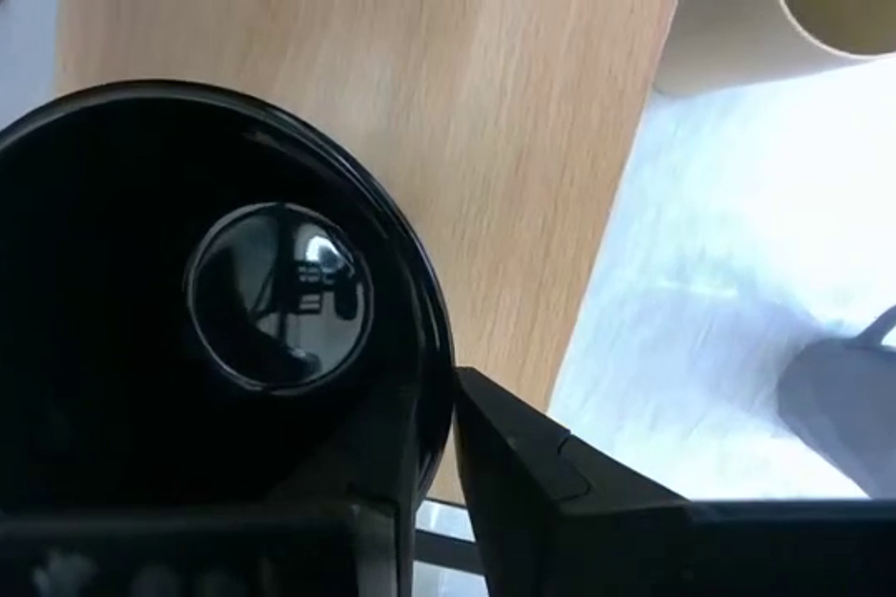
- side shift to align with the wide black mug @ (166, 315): 8.4 centimeters left
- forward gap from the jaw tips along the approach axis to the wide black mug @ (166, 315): 6.3 centimeters
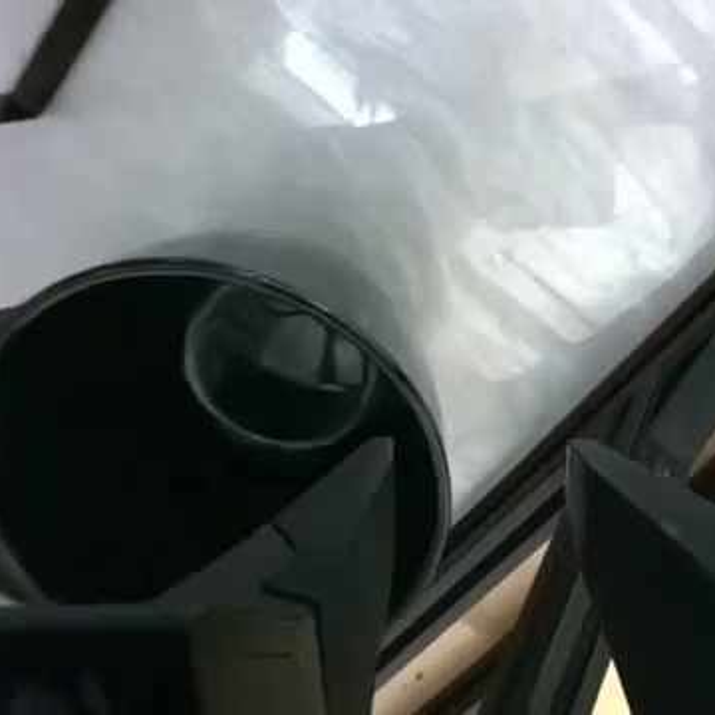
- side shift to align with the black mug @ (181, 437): 9.8 centimeters left
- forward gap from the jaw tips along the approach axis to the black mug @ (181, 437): 10.1 centimeters
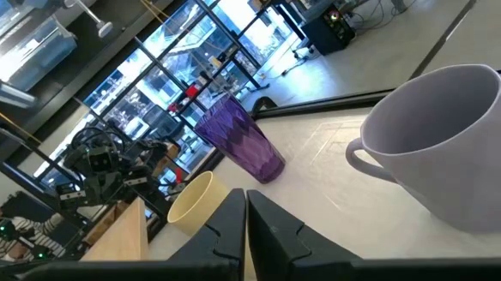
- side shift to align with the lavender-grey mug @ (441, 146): 11.3 centimeters right
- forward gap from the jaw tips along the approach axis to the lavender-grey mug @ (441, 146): 5.5 centimeters
